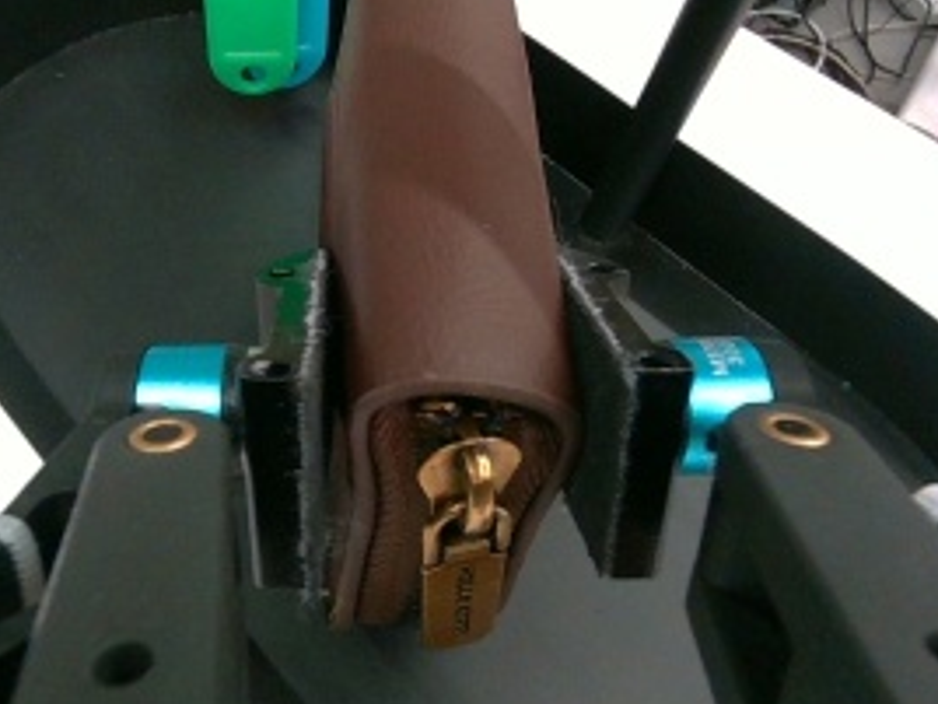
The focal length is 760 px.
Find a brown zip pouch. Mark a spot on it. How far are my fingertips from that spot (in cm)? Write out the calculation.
Where the fingertips would meet: at (433, 400), depth ~ 11.2 cm
Brown zip pouch: at (453, 436), depth ~ 8.9 cm
Forward = object depth - fingertip depth = 8.9 - 11.2 = -2.3 cm
Right of the fingertips ~ 0.0 cm
Down from the fingertips ~ 0.3 cm
Straight-line distance = sqrt(forward**2 + right**2 + down**2) = sqrt((-2.3)**2 + 0.0**2 + 0.3**2) = 2.3 cm
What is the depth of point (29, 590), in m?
0.069
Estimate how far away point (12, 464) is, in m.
0.157
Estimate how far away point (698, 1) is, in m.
0.143
